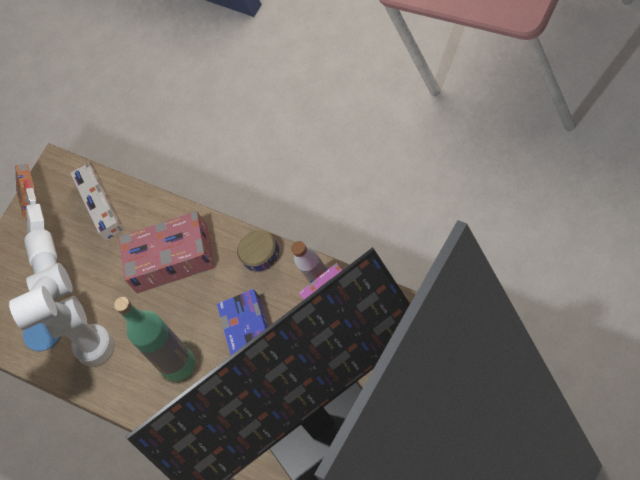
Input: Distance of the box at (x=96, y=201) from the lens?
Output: Looks like 4.54 meters.
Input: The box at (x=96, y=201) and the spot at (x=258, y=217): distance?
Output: Roughly 0.88 meters.
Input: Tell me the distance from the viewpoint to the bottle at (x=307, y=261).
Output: 4.21 meters.
